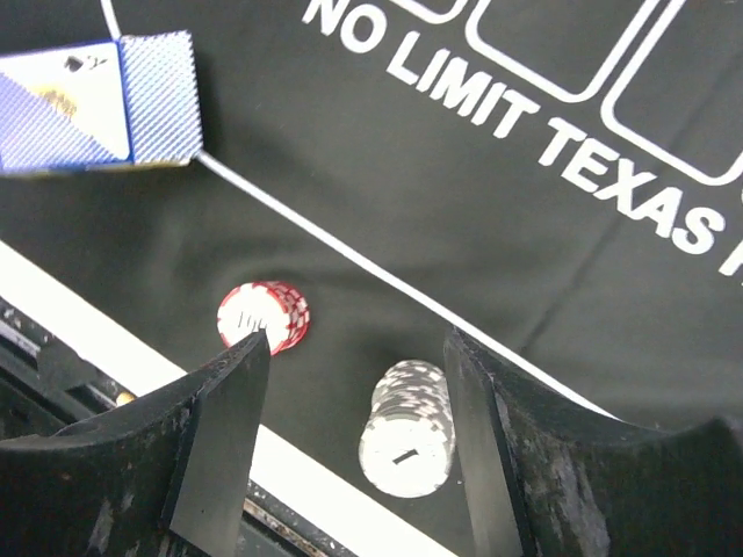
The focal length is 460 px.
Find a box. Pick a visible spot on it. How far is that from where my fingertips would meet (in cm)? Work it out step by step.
Where the fingertips would meet: pixel (356, 341), depth ≈ 14.9 cm
Box: pixel (112, 103), depth ≈ 24.6 cm
Forward = object depth − fingertip depth = 24.6 − 14.9 = 9.7 cm
Right of the fingertips ≈ -13.7 cm
Down from the fingertips ≈ -11.6 cm
Straight-line distance = √(forward² + right² + down²) = √(9.7² + (-13.7)² + (-11.6)²) = 20.4 cm
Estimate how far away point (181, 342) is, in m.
0.284
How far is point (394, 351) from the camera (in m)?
0.262
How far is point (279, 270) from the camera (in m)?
0.266
